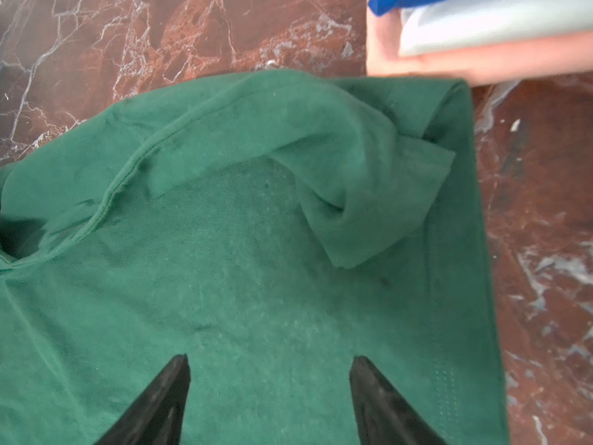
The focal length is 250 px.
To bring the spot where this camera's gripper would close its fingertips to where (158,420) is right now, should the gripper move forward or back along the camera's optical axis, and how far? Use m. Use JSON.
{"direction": "back", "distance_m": 0.028}

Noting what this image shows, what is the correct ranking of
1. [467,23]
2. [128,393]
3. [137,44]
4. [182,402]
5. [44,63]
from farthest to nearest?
[44,63]
[137,44]
[128,393]
[467,23]
[182,402]

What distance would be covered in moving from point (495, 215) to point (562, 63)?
0.204ft

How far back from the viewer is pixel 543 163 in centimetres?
13.0

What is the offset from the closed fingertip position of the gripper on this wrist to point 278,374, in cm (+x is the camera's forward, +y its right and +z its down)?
(5.5, 0.1, 3.3)

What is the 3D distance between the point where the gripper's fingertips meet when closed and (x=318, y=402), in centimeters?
6.8

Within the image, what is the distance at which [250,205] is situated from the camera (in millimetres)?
164

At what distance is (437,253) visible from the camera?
13.5cm

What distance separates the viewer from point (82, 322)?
18.8 cm

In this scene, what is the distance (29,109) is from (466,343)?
42.7 centimetres

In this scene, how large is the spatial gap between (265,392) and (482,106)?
186 mm

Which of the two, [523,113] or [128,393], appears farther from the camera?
[128,393]

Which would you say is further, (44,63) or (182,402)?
(44,63)

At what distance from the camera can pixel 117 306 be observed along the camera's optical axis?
18.1 cm

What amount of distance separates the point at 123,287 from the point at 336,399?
168 mm

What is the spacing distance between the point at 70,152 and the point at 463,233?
0.276 m

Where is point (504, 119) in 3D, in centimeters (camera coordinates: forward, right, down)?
(13.6, 9.9, -4.7)

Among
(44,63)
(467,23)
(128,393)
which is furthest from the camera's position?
(44,63)

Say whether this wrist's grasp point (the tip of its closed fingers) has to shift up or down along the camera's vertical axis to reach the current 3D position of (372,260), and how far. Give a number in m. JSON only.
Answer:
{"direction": "up", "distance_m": 0.032}

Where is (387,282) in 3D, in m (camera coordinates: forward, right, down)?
(0.139, 0.047, 0.030)

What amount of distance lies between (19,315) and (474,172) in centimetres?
37.6

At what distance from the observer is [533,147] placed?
13.2cm

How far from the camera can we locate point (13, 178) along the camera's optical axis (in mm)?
201

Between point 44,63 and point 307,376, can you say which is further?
point 44,63

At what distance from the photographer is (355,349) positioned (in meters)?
0.140

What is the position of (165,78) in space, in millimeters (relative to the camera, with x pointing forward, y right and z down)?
(196, -109, -111)

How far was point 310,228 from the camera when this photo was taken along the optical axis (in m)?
0.153
